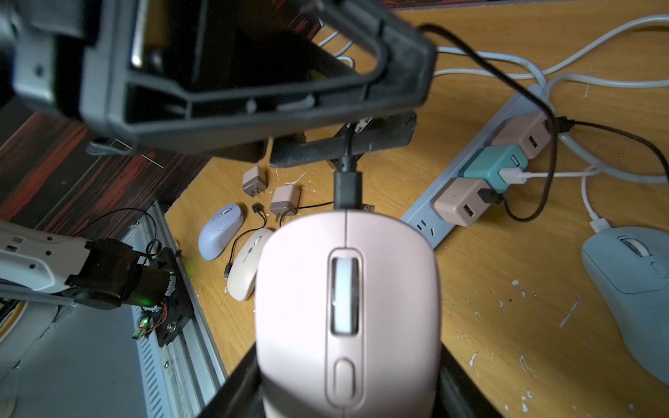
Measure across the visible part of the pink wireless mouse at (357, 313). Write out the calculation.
Real size ~ 5.4 cm
Opposite edges: (255, 313), (440, 313)
Size in pixels = 440 - 255 = 185 px
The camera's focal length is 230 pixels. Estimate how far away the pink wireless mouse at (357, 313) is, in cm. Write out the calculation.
Distance = focal length * real size / size in pixels = 230 * 5.4 / 185 = 6.7 cm
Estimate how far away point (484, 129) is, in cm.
26.6
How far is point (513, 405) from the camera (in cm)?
19.3
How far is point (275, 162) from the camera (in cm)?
13.9
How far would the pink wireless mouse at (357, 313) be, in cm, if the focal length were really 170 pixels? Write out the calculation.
Distance = focal length * real size / size in pixels = 170 * 5.4 / 185 = 5.0 cm
